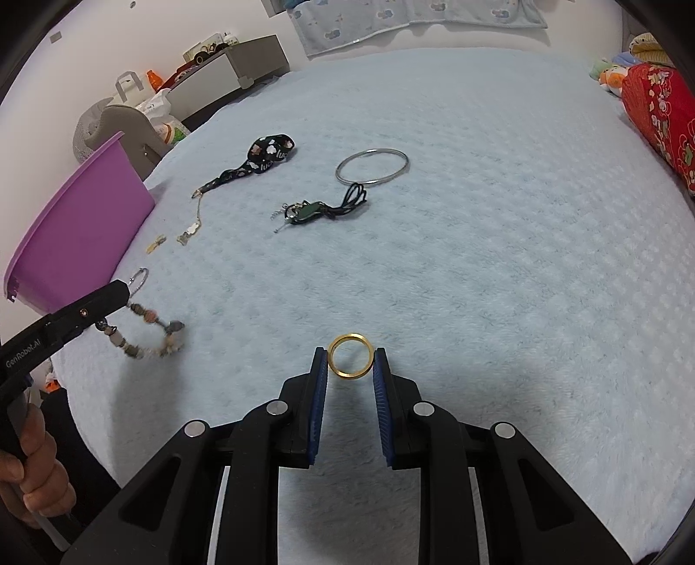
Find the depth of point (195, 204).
The photo places point (195, 204) at a depth of 32.3 centimeters.
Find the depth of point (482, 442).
The photo places point (482, 442) at a depth of 6.6 centimeters.
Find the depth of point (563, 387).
The photo places point (563, 387) at a depth of 9.9 centimeters.
